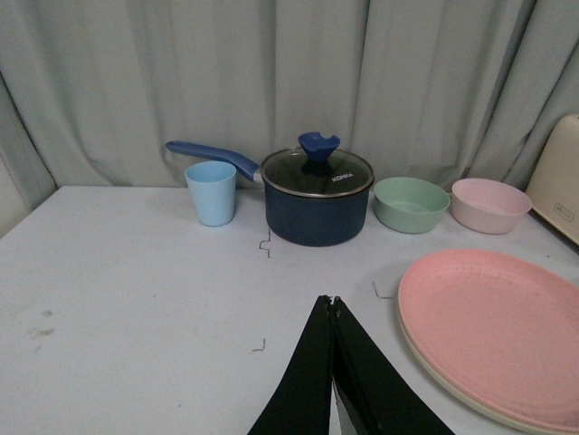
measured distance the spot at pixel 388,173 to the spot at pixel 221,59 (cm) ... 32.3
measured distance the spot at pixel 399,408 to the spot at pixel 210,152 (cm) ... 54.5
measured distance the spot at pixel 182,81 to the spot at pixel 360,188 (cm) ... 30.2
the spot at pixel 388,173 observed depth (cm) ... 61.7
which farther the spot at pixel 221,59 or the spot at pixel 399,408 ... spot at pixel 221,59
